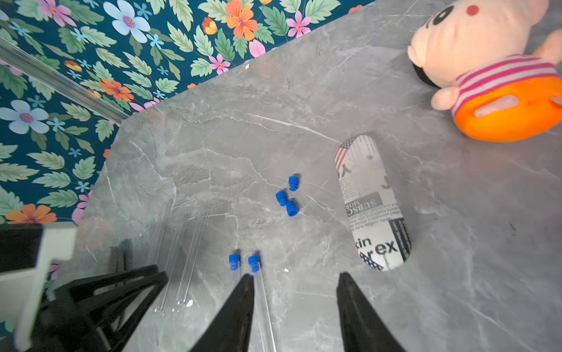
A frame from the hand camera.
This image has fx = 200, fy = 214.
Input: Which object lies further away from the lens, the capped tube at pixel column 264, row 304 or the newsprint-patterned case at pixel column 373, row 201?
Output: capped tube
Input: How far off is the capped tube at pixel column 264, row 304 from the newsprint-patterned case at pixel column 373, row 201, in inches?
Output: 7.7
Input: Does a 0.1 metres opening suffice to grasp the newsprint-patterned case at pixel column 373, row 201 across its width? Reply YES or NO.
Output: YES
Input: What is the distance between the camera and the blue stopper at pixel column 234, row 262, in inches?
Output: 11.7
